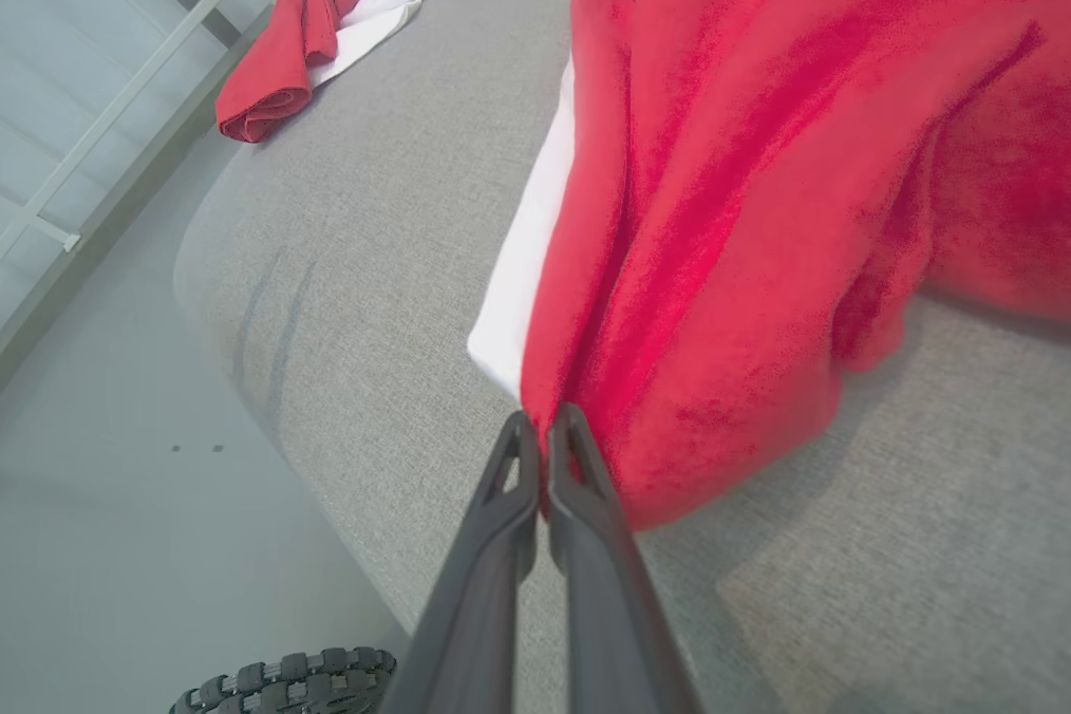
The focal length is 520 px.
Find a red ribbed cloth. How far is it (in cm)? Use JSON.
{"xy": [282, 94], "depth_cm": 36.0}
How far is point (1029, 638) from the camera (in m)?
0.097
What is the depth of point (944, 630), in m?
0.105
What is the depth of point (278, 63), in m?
0.367
